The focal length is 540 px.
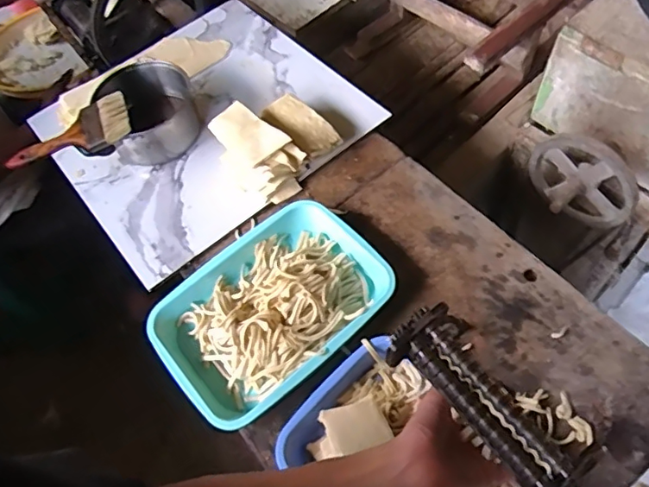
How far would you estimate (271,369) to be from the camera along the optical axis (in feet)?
2.319

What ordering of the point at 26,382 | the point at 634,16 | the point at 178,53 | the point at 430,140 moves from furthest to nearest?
1. the point at 26,382
2. the point at 430,140
3. the point at 178,53
4. the point at 634,16

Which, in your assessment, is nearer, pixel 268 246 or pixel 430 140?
pixel 268 246

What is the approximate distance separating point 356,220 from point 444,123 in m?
0.648

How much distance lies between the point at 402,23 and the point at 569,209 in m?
0.824

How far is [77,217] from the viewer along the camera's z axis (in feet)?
4.228

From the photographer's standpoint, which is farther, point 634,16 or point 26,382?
point 26,382

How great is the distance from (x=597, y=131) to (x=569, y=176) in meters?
0.105

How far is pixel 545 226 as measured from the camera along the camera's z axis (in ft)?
3.909

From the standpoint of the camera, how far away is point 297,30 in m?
1.391

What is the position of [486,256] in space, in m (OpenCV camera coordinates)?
(0.234, 0.019, 0.784)

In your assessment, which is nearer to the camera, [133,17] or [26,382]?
[133,17]

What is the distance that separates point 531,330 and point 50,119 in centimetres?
90.1

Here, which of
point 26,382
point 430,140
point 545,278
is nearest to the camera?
point 545,278

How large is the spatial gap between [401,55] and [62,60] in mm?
917

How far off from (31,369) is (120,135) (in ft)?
4.082

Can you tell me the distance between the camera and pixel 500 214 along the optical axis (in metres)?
1.220

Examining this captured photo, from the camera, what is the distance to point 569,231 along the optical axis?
117.1 cm

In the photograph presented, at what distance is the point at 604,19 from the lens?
92.6cm

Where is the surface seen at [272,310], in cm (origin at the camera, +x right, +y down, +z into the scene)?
(-6.9, 8.9, 72.2)

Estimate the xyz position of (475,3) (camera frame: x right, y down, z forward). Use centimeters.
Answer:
(44.5, -70.8, 160.4)

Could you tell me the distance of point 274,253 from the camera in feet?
2.662

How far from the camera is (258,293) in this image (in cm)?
76.2
